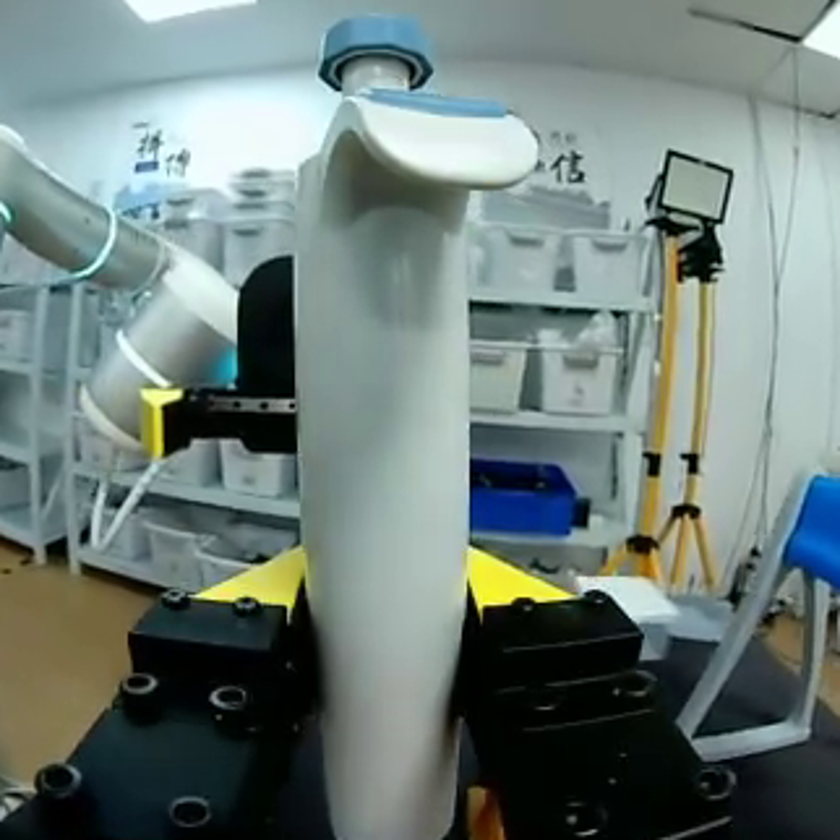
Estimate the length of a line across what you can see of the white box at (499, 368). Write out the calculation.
Real span ≈ 22.9 cm
Edge pixels: (499, 343), (499, 410)
Apparent span = 410 - 343 = 67 px
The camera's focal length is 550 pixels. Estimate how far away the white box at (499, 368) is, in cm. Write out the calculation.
Distance from the camera = focal length × real span / apparent span = 550 × 22.9 / 67 = 188.0 cm
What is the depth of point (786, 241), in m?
2.207
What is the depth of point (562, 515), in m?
1.730
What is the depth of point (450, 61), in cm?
248.4
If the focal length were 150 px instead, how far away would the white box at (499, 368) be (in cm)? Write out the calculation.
Distance from the camera = focal length × real span / apparent span = 150 × 22.9 / 67 = 51.3 cm
